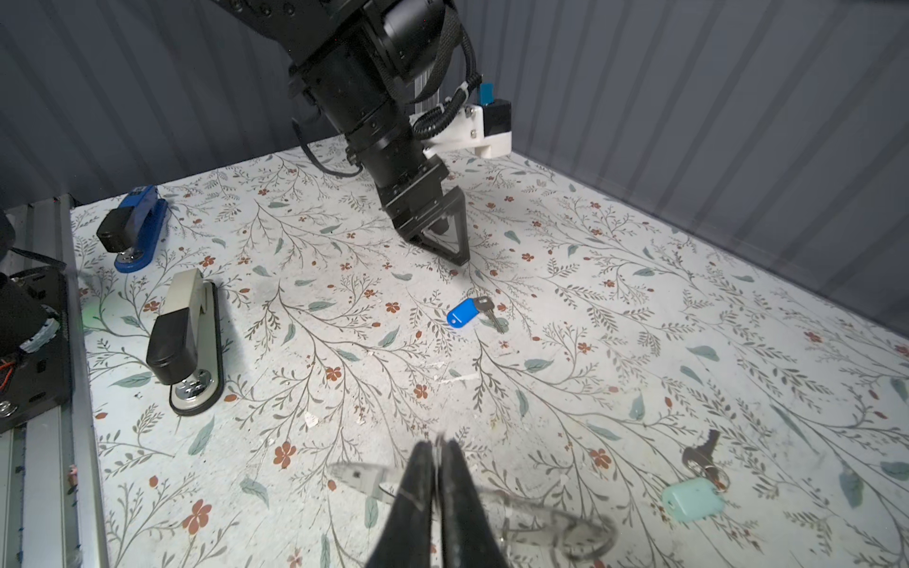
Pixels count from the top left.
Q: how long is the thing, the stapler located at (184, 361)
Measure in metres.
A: 0.147 m or so.
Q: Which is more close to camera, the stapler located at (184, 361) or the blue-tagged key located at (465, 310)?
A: Closer: the stapler
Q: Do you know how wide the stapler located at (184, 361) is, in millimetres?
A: About 67 mm.
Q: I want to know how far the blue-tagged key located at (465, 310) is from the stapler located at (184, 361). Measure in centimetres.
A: Close to 26.5 cm.
